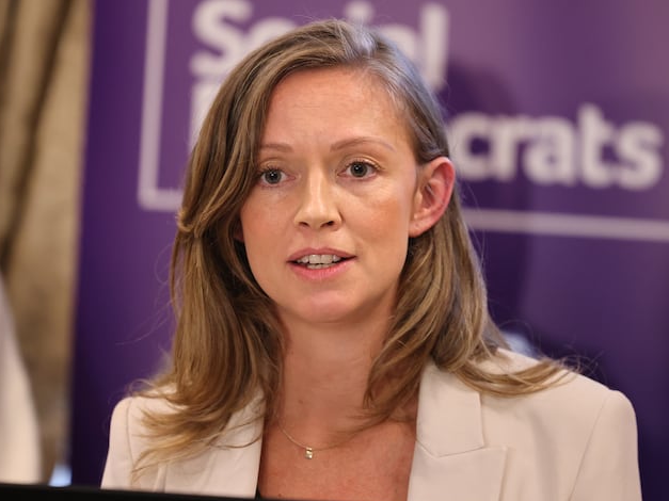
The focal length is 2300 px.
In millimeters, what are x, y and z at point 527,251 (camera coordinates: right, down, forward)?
(404, 1, 4805)

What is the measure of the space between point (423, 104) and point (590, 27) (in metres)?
1.45

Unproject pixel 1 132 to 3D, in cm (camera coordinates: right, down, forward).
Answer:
(-76, -27, 523)

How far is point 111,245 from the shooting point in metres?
5.06

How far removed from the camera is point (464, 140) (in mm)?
4794

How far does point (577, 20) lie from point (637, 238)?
0.46 m

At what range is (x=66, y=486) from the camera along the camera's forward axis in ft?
6.83

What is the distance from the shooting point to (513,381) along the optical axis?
10.7 feet

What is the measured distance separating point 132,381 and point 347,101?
6.70 ft

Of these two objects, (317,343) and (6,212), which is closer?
(317,343)

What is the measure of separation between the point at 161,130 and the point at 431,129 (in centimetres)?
169

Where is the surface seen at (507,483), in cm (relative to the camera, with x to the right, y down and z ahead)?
(24, 32, 314)

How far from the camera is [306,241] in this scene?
3.10 metres

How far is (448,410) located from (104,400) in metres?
2.03

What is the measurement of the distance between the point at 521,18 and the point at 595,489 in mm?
1883

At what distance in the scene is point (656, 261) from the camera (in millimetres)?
4729

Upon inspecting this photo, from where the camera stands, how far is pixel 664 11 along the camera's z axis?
4.69 m

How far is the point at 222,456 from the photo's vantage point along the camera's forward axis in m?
3.35

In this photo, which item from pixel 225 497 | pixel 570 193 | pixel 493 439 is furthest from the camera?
pixel 570 193

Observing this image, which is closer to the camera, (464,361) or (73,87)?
(464,361)

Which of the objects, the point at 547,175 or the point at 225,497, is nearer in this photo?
the point at 225,497

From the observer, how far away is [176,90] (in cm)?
494

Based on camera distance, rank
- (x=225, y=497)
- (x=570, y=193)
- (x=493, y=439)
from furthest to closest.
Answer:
(x=570, y=193) → (x=493, y=439) → (x=225, y=497)
